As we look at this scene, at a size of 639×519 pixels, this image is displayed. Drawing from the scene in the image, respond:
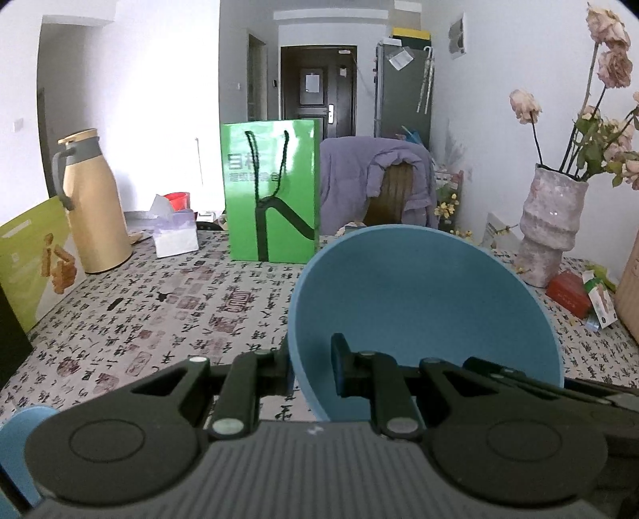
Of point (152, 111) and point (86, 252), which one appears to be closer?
point (86, 252)

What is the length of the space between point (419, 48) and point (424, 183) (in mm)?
2445

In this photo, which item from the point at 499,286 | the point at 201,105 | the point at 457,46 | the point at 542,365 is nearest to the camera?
the point at 542,365

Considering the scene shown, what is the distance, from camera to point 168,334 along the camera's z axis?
1.371 ft

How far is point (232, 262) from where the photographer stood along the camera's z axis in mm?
620

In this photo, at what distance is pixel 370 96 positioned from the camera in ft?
13.914

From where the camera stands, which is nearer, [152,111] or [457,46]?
[457,46]

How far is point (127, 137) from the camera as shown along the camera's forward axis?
2.687 meters

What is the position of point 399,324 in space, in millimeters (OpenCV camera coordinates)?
(61, 43, 210)

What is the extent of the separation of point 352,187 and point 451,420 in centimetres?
121.4

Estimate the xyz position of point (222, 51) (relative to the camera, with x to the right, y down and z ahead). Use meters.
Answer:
(-0.935, -2.129, 2.294)

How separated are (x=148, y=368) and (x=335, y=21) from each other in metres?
5.248

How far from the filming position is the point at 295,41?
390.6 centimetres

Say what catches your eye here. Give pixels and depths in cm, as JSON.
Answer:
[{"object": "green paper bag", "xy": [272, 192], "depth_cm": 55.5}, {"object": "counter", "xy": [160, 319], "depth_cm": 44.8}, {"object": "blue bowl", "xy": [423, 304], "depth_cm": 20.8}, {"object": "tissue box", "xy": [176, 236], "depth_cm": 62.9}, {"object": "beige thermos jug", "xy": [92, 208], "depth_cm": 51.1}]

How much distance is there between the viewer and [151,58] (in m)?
2.217

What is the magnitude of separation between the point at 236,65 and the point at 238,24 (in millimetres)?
540

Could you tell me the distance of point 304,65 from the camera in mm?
4166

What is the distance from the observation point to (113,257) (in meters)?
0.585
